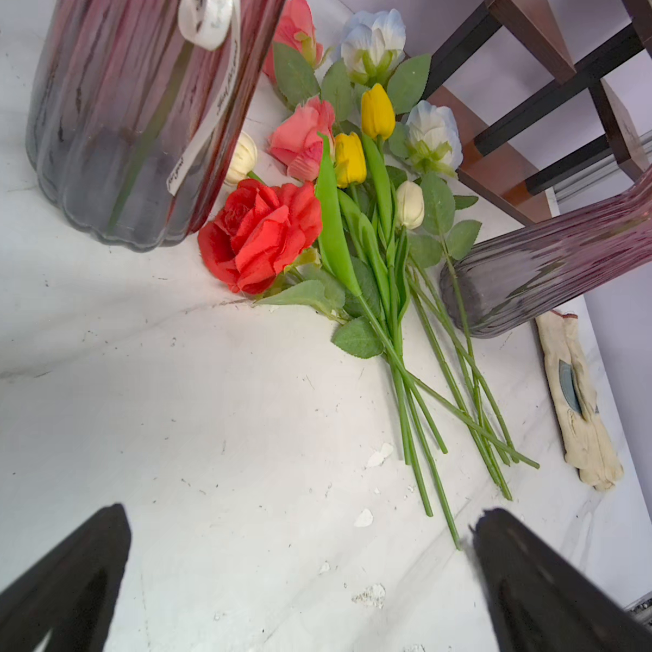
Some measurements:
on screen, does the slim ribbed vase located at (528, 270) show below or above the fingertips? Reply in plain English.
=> In the image, the slim ribbed vase located at (528, 270) is above the fingertips.
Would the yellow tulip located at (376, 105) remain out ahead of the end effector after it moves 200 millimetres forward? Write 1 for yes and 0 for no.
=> 1
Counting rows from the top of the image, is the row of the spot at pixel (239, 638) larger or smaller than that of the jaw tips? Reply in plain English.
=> The row number is larger for the spot at pixel (239, 638).
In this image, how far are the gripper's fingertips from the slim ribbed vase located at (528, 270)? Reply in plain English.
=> approx 355 millimetres
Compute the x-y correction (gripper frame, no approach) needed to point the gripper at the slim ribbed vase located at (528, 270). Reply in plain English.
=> Move the gripper 217 millimetres right and 32 millimetres down.
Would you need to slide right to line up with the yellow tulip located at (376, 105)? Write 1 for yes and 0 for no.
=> 1
